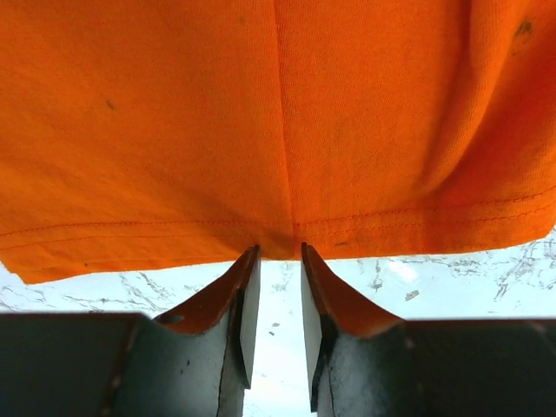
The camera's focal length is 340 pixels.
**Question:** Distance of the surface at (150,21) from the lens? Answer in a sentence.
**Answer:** The distance between the lens and the surface at (150,21) is 9.7 centimeters.

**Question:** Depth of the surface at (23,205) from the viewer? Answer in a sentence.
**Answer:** From the viewpoint of this photo, the surface at (23,205) is 14.2 centimeters away.

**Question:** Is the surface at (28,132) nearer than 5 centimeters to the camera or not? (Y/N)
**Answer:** N

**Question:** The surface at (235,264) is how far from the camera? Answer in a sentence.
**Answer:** Measured from the camera, the surface at (235,264) is 11.8 centimeters away.

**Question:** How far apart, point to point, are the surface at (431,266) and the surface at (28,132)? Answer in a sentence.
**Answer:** Taking depth into account, the surface at (431,266) and the surface at (28,132) are 19.1 centimeters apart.

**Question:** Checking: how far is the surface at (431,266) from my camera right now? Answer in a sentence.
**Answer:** The distance between the lens and the surface at (431,266) is 18.2 centimeters.

